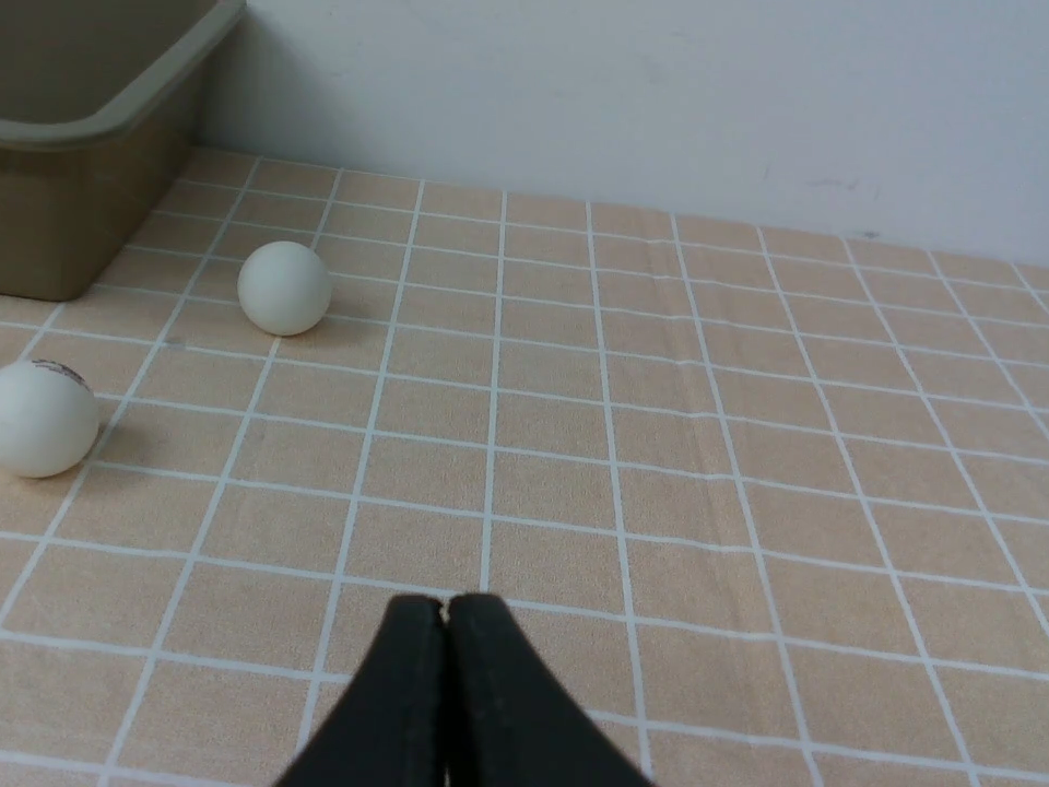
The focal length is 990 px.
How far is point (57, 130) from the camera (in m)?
0.363
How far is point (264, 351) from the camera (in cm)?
42.6
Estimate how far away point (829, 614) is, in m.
0.333
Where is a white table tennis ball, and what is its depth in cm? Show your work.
Location: (286, 282)
Opposite edges: (237, 288), (331, 288)
Span in pixels = 331 - 237 = 94 px
Real span ~ 4.0 cm
Depth = focal length * real span / span in pixels = 990 * 4.0 / 94 = 42.1 cm
